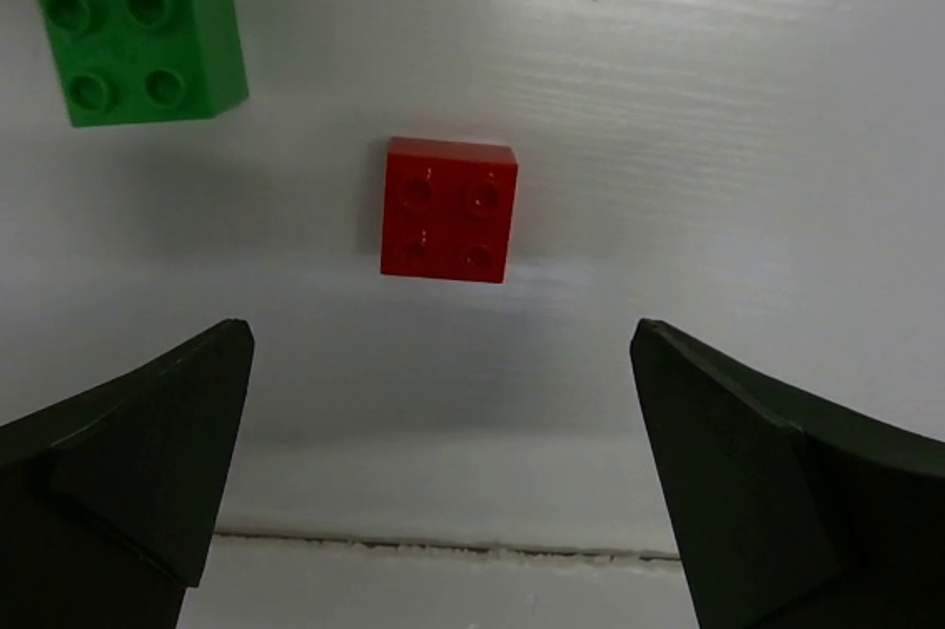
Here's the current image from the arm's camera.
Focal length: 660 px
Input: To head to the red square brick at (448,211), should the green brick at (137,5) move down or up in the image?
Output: down
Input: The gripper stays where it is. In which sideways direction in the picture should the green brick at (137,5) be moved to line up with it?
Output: right
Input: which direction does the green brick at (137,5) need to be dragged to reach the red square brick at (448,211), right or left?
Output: right
